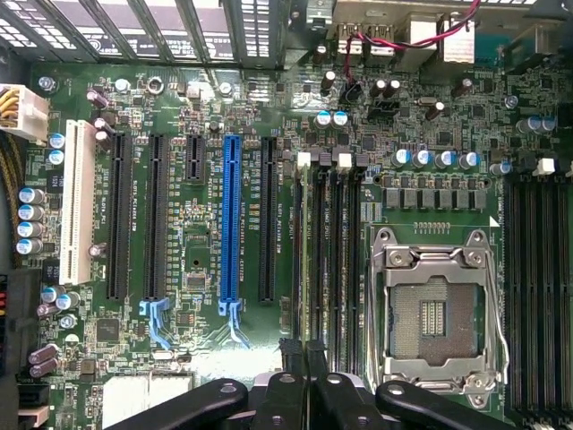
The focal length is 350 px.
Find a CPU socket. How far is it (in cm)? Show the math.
Location: (433, 313)
Edges: (366, 316), (499, 319)
Apparent span = sqrt((499 - 366)^2 + (319 - 316)^2) = 133 px
True span ≈ 7.9 cm
Depth = focal length * true span / apparent span = 350 * 7.9 / 133 = 20.8 cm
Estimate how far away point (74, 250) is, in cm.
18.2
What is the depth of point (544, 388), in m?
0.203
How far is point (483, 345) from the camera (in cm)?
20.2
